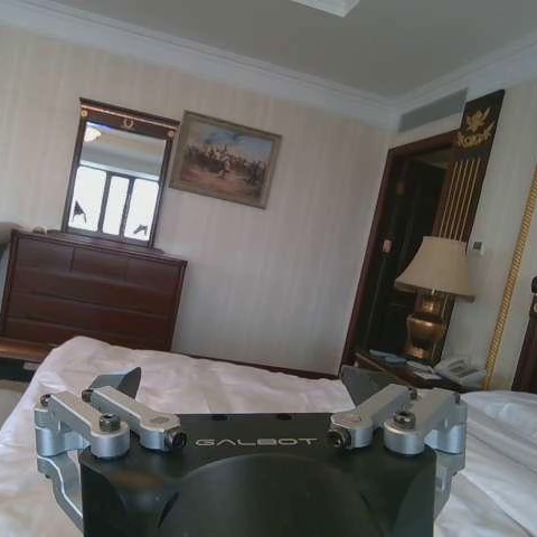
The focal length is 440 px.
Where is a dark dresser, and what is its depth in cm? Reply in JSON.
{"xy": [109, 291], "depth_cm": 301.4}
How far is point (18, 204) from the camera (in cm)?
328.3
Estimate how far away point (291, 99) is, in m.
3.565
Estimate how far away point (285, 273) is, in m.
3.727
